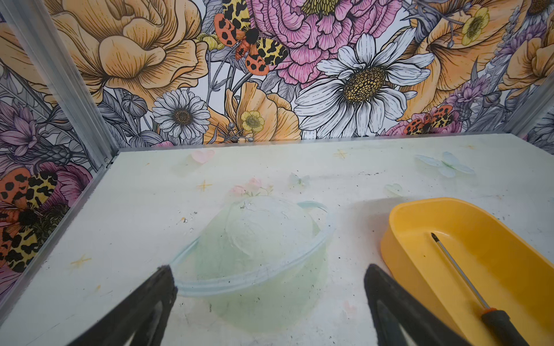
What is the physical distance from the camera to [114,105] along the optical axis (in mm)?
436

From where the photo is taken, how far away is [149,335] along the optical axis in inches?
3.10

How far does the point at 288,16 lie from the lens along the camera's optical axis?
38.1 centimetres

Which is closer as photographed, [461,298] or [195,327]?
[195,327]

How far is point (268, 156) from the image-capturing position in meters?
0.465

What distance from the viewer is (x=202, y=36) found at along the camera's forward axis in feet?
1.252

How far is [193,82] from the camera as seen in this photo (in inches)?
16.90

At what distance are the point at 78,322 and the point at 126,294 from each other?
47 mm

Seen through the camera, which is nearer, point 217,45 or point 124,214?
point 124,214

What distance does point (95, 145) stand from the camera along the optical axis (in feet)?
1.463

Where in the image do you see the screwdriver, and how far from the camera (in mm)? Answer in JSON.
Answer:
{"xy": [467, 278], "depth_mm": 265}

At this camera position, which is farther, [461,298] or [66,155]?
[66,155]

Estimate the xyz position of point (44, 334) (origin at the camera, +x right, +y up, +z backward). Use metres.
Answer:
(-0.246, -0.172, -0.213)

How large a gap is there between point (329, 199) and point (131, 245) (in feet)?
1.097

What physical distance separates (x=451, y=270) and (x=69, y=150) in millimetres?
697

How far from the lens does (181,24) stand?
1.204 feet

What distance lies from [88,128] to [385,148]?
70.4 cm

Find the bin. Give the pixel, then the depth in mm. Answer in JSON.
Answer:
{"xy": [420, 216], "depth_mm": 303}

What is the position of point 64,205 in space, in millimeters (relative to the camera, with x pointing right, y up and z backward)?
(-396, -70, -374)
